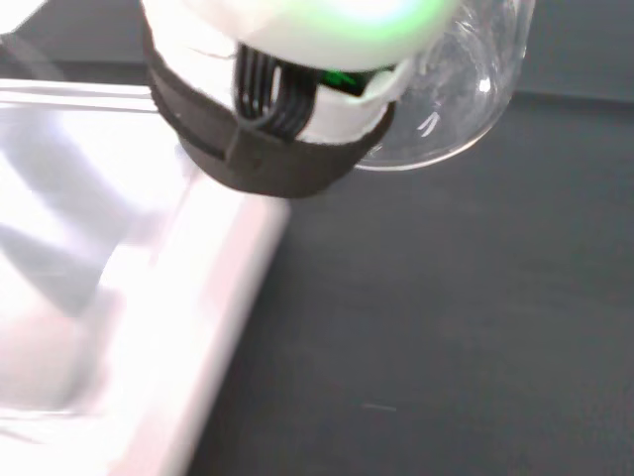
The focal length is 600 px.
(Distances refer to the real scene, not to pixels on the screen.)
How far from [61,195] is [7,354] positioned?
10.0 cm

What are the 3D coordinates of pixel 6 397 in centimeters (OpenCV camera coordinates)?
(-13.1, 6.6, 25.5)

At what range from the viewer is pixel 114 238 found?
0.311 metres

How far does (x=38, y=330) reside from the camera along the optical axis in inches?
10.92

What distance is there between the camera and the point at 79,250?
1.010ft

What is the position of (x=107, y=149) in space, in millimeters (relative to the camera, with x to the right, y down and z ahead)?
(-125, -53, 360)

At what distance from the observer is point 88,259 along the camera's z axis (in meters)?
0.304

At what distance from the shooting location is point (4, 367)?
26.5cm

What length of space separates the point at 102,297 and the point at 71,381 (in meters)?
0.043

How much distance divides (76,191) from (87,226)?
30 mm

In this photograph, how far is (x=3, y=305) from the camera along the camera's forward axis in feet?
0.944

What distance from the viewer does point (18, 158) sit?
360mm

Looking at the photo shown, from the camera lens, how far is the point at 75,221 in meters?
0.322

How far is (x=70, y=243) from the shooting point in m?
0.312

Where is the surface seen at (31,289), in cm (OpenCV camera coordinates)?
(-13.9, 2.4, 29.4)
